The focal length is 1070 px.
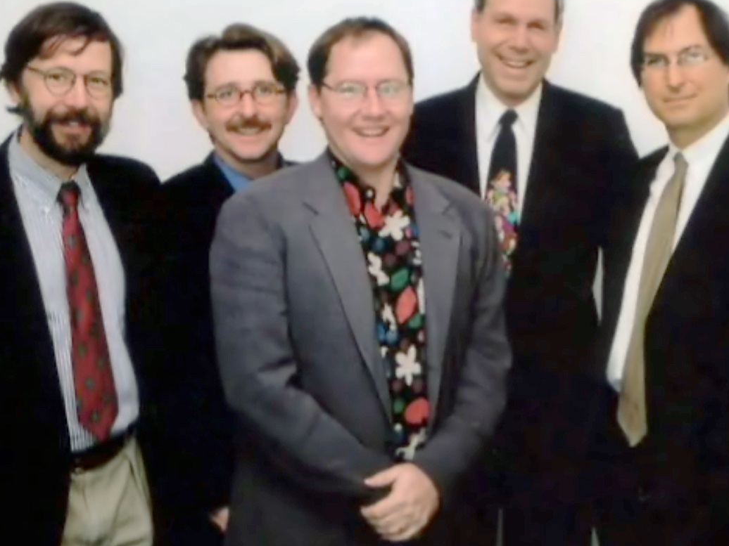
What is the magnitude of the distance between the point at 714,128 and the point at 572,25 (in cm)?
34

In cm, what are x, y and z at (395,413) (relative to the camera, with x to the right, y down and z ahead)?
(5, 22, 171)

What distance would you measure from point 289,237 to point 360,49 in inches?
12.6

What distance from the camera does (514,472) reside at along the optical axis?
6.63ft

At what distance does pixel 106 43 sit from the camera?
1.90 metres

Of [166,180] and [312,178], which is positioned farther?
[166,180]

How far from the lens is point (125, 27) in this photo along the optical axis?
2.06 m

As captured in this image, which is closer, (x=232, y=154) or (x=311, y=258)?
(x=311, y=258)

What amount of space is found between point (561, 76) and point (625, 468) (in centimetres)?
75

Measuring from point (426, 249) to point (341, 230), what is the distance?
14 centimetres

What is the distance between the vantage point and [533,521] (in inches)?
80.3

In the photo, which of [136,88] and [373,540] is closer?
[373,540]

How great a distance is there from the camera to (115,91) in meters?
1.92

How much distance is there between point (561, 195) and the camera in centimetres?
199

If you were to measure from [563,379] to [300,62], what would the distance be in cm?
77

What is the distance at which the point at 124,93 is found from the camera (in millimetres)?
2052

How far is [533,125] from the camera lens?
201cm

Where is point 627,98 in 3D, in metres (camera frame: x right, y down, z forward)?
(0.50, -0.33, 1.99)

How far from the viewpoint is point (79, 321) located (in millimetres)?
1830

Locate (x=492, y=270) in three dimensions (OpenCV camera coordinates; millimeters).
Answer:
(218, -4, 1811)

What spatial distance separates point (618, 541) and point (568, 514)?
0.10 meters
